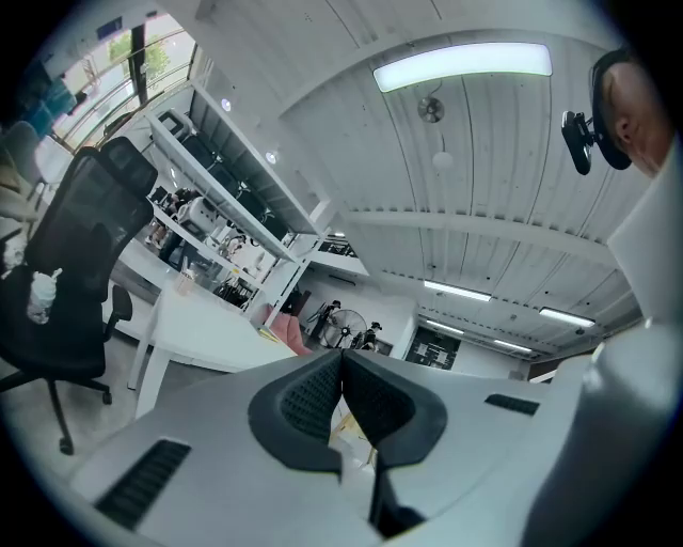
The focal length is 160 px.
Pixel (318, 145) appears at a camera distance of 2.01 m.
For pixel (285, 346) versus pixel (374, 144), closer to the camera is pixel (285, 346).
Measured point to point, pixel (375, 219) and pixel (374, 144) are 1.17 m apart.
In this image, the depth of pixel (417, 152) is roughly 1.50 m.
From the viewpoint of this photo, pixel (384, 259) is 3.93 m away.
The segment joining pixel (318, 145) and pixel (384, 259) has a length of 2.83 m.
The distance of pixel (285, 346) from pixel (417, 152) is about 2.32 m.
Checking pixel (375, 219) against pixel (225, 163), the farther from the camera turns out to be pixel (375, 219).
